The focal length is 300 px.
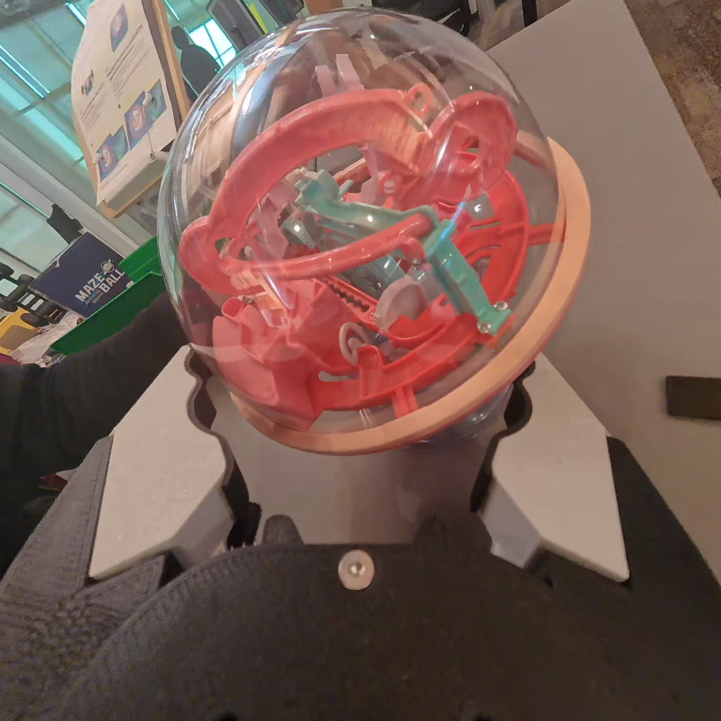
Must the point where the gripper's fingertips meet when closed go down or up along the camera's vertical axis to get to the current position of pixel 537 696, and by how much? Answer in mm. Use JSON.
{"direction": "down", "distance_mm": 57}

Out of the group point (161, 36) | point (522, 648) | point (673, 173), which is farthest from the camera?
point (161, 36)

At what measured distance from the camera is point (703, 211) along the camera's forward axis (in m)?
0.17

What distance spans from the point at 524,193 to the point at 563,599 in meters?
0.10

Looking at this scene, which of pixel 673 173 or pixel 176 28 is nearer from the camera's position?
pixel 673 173

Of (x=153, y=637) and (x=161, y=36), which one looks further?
(x=161, y=36)

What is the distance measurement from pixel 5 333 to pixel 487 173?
7.319 feet

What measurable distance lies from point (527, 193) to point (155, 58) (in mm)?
648

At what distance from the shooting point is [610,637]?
0.148ft

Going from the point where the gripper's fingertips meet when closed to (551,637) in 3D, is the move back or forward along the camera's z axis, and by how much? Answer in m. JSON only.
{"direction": "back", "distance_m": 0.110}

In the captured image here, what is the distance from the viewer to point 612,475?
0.07m

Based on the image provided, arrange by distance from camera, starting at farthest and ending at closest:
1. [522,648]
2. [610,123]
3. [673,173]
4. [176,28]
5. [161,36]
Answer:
[176,28]
[161,36]
[610,123]
[673,173]
[522,648]

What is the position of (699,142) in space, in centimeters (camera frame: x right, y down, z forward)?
(113.8, -73.3, 101.7)

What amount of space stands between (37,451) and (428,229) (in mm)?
469

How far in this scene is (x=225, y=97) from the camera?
0.325ft

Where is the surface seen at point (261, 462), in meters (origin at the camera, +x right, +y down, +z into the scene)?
(-0.077, 0.079, 0.235)

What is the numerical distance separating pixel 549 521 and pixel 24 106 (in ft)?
22.45

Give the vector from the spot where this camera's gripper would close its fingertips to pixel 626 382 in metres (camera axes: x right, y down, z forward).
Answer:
(0.124, 0.025, -0.011)

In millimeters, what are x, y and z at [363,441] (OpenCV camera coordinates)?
(1, 23, 88)

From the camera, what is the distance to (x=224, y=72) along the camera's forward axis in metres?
0.10

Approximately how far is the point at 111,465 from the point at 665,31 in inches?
101.67

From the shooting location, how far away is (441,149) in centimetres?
8.4

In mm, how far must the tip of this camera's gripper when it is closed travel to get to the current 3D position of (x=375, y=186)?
75

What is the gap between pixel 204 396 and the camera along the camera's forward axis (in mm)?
97

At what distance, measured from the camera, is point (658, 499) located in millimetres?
65

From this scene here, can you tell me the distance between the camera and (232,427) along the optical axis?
11.04 inches

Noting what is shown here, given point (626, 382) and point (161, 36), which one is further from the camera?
point (161, 36)
